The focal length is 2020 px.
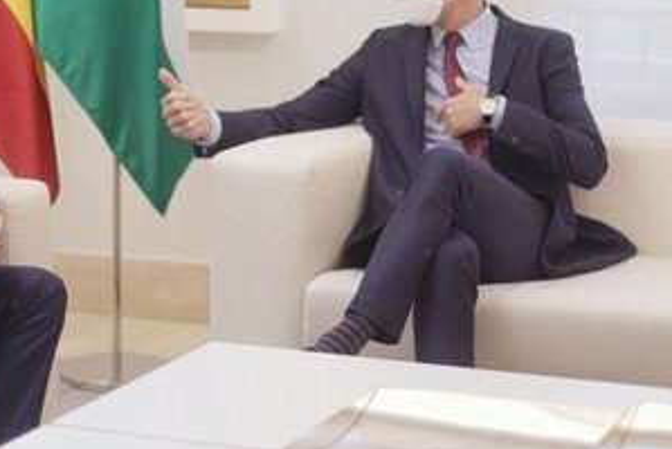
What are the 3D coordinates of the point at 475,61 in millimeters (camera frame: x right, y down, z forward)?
(321, -376, 4647)

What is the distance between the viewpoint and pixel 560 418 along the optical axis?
8.40ft

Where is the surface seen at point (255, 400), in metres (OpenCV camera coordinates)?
(-0.11, 0.25, 2.88)

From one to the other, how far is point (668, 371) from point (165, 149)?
1.55m

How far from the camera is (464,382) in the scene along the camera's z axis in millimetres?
3000

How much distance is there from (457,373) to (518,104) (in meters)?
1.45

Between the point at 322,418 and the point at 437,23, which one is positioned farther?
the point at 437,23

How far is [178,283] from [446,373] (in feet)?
9.76

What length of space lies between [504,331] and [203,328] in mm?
1811

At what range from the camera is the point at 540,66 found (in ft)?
15.1

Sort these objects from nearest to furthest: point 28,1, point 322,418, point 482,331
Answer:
point 322,418
point 482,331
point 28,1

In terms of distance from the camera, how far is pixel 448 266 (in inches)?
165

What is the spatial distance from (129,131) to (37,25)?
0.35 meters

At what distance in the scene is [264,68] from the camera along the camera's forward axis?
19.1 feet

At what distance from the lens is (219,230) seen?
441cm

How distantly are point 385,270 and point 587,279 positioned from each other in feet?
1.65

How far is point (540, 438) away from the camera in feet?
8.06

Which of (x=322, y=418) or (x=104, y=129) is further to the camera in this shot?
(x=104, y=129)

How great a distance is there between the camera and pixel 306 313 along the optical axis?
431 centimetres

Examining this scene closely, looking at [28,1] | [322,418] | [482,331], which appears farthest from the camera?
[28,1]

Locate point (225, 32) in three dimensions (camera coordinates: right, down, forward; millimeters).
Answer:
(-319, -556, 5822)

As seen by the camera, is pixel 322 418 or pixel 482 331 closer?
pixel 322 418

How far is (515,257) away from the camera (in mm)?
4379
